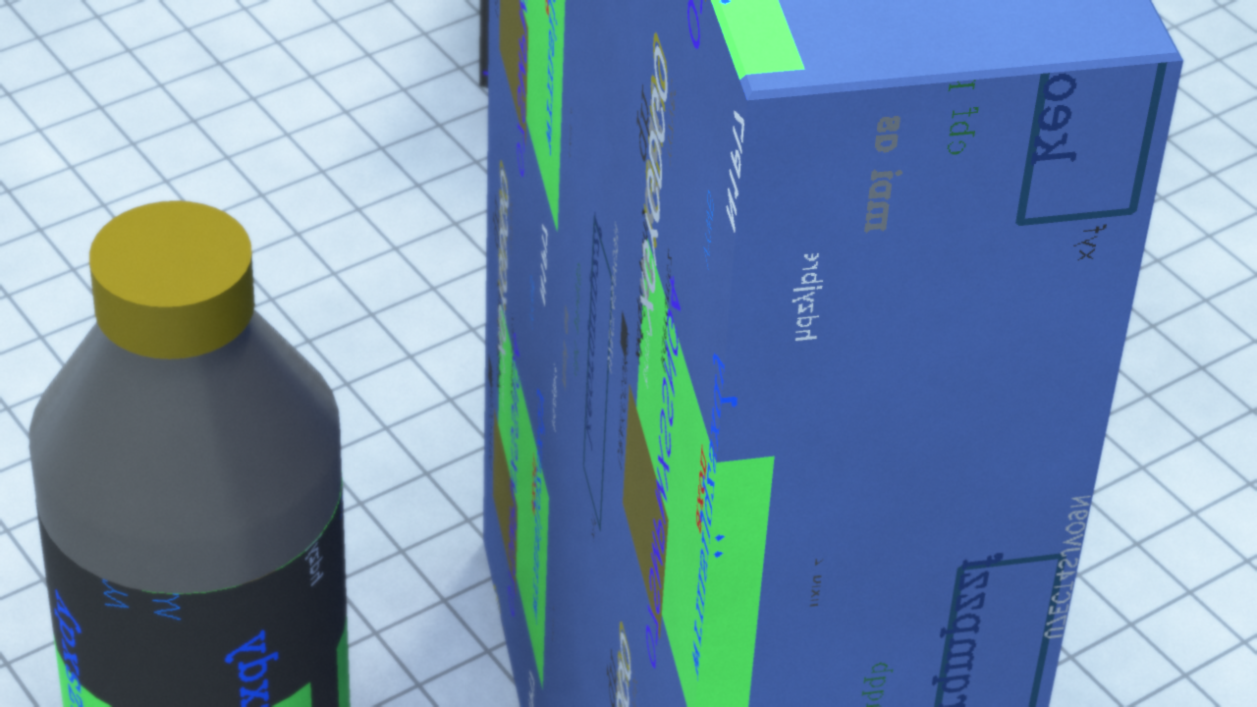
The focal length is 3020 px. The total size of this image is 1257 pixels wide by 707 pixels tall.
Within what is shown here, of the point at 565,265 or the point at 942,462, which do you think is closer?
the point at 942,462

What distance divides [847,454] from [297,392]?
0.585ft

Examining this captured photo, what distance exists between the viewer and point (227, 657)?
593 mm

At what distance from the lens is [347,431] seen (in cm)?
73.9

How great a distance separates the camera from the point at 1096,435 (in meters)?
0.437

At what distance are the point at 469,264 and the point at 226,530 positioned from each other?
0.740ft

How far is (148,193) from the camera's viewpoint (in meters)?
0.801

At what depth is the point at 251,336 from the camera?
57.1cm

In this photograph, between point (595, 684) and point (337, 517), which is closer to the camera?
point (595, 684)

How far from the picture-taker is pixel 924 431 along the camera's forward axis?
42.9 cm

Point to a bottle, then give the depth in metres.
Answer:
(190, 484), 0.566 metres

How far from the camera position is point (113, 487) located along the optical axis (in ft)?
1.862

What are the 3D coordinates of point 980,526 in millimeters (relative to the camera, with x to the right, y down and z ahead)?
(52, 26, 445)

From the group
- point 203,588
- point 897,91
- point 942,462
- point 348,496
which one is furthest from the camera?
point 348,496

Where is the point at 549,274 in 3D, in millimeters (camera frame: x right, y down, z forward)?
(-15, -15, 563)

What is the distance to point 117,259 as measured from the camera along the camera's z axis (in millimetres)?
557

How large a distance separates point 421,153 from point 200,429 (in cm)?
26.4

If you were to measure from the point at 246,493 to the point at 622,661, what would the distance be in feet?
0.288
